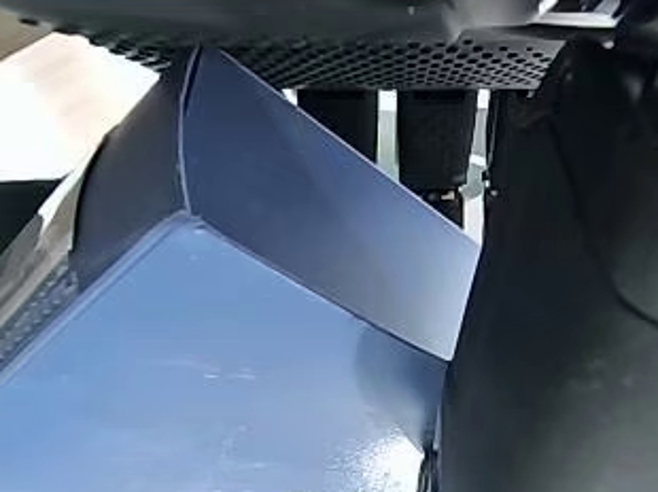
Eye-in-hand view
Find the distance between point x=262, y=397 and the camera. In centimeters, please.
approximately 9.2 cm

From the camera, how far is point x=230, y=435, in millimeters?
approximately 98 mm

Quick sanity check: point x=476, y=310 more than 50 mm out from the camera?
yep

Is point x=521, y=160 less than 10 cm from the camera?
yep

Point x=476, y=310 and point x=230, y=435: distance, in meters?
approximately 0.044 m

